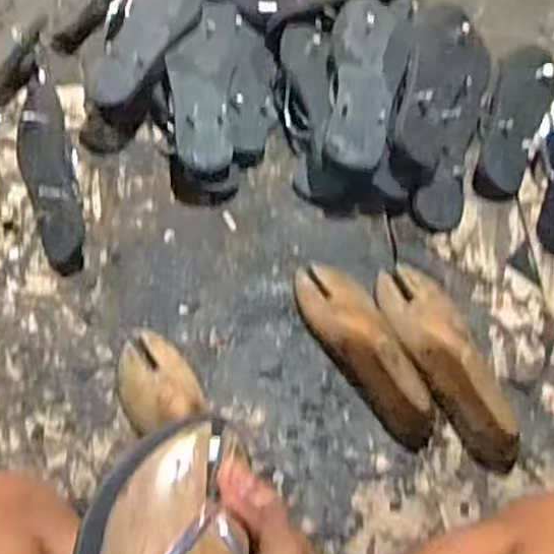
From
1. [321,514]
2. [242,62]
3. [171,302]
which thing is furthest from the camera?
[242,62]

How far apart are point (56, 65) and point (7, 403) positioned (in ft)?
1.610

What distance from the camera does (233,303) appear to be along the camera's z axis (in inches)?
34.76

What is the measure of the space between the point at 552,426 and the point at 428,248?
247 millimetres

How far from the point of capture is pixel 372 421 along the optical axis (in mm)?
829

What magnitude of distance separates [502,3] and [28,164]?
73.8 cm

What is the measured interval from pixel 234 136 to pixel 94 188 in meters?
0.194

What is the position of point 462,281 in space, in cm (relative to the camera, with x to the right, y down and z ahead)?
(22.5, 0.4, 89.7)

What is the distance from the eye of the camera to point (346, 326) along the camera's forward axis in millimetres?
818

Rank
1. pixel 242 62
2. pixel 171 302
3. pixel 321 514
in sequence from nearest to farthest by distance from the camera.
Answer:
pixel 321 514 < pixel 171 302 < pixel 242 62

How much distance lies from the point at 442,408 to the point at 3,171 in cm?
62.3

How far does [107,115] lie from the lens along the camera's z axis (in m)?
0.989

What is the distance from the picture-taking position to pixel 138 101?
0.994 meters

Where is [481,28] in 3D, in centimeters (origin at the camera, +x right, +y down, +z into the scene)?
(30.6, -37.1, 108.2)

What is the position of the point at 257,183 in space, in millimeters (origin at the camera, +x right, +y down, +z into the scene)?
(-25, -123, 961)

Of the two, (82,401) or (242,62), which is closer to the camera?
(82,401)

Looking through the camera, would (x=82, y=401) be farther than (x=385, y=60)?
No

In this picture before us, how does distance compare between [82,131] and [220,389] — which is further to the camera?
[82,131]

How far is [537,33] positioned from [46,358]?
2.718ft

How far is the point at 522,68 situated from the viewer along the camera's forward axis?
0.991 metres

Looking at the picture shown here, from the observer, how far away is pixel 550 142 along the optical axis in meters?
0.923

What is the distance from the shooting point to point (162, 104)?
0.961 m

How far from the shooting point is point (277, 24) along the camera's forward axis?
983 millimetres
